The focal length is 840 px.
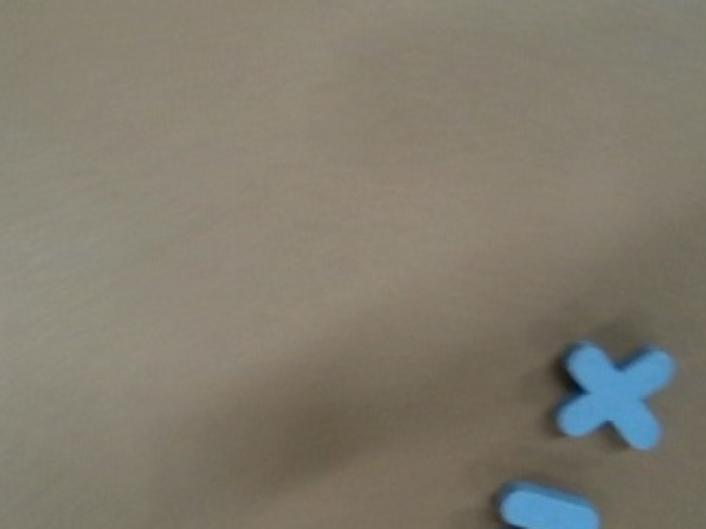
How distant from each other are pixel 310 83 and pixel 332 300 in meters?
0.051

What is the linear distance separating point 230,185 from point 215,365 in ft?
0.145

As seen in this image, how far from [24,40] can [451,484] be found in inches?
5.83

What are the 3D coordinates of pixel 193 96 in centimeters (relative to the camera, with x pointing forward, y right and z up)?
(19.9, -3.7, 3.9)

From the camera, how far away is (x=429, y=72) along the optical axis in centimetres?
19.8

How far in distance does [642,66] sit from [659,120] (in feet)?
0.043

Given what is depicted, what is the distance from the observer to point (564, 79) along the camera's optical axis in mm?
198

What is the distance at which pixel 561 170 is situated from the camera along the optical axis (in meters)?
0.200

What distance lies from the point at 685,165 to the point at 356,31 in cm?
8.3

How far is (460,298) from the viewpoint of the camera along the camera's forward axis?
0.204 meters

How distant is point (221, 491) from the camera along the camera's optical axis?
0.687ft

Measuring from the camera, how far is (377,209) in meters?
0.202

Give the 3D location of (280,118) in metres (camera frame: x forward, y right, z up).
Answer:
(0.199, -0.017, 0.034)

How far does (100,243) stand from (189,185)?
2.6 cm

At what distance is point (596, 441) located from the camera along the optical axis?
8.16 inches

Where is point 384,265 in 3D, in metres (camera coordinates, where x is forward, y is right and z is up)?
(0.203, 0.007, 0.000)

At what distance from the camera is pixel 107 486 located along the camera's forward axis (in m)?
0.209

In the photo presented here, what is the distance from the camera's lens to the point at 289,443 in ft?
0.682
